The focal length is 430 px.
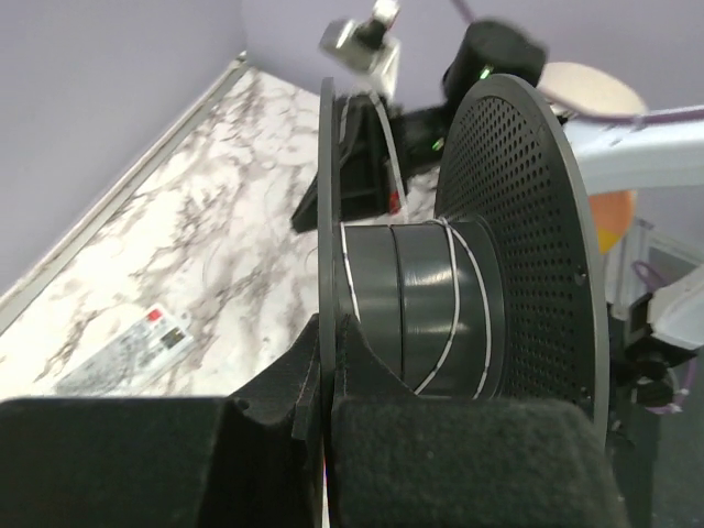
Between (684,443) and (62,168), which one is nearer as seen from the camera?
(62,168)

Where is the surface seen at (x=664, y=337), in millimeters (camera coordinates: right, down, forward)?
(364, 80, 501)

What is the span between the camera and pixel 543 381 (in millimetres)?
140

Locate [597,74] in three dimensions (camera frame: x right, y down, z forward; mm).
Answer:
(316, -254, 556)

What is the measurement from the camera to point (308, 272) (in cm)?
63.2

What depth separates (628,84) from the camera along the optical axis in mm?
613

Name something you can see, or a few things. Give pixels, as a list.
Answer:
- cables (348, 267)

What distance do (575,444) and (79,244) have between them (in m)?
0.693

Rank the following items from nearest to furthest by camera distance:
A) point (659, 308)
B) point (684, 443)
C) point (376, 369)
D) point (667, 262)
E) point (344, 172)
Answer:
1. point (376, 369)
2. point (344, 172)
3. point (659, 308)
4. point (684, 443)
5. point (667, 262)

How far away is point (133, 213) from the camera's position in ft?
2.064

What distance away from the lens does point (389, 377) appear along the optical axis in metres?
0.089

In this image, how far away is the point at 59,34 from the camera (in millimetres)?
469

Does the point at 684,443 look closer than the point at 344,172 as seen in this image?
No

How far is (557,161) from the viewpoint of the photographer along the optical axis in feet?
0.422

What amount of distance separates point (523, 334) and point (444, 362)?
0.030 meters

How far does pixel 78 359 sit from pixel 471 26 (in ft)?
1.831

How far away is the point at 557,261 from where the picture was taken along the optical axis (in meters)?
0.131

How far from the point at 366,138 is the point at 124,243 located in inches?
16.67
